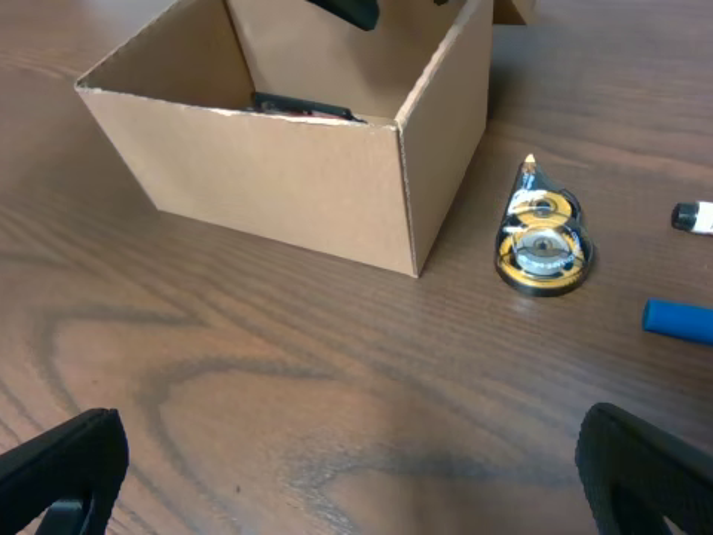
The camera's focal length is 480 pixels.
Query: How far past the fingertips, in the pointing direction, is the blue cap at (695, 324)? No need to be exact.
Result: Roughly 11 centimeters.
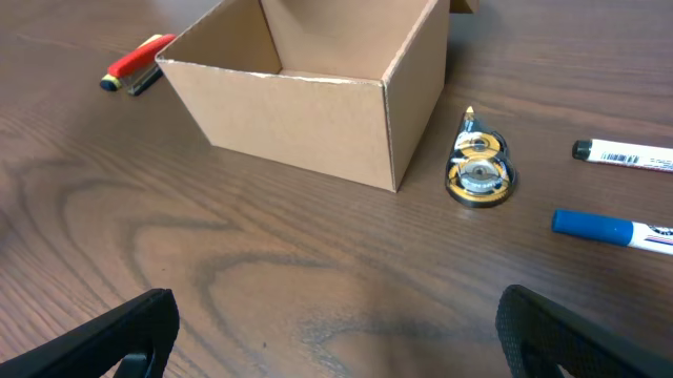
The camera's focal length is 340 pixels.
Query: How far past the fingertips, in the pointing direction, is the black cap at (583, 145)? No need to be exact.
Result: Roughly 16 centimeters.
